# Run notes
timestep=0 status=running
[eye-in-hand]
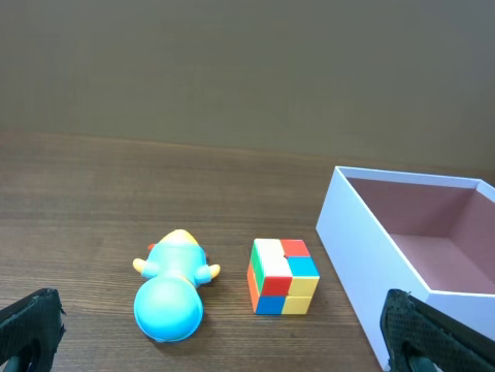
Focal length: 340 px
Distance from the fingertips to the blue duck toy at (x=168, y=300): 167 mm.
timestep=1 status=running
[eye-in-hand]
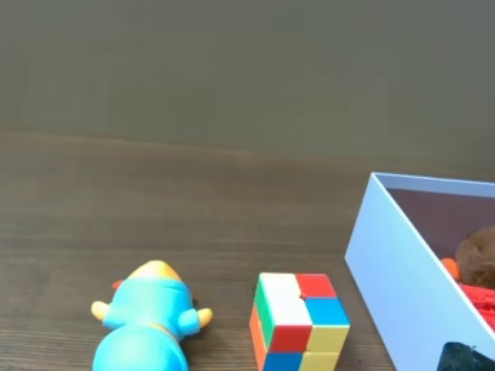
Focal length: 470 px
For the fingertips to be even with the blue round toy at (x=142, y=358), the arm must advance 116 mm.
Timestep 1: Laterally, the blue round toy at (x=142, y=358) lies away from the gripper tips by 40 mm left.
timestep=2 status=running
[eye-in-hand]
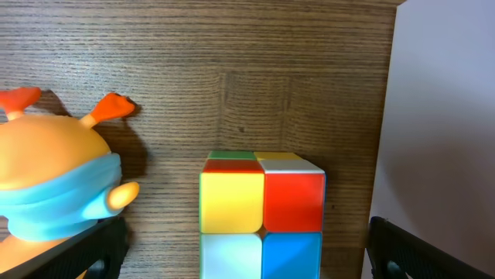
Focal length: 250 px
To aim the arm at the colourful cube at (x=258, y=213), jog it 5 mm right and 2 mm up.
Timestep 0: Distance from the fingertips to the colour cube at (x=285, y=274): 198 mm.
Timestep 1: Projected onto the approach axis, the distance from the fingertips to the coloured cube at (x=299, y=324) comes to 148 mm.
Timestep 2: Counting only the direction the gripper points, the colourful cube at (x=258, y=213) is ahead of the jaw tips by 6 mm.
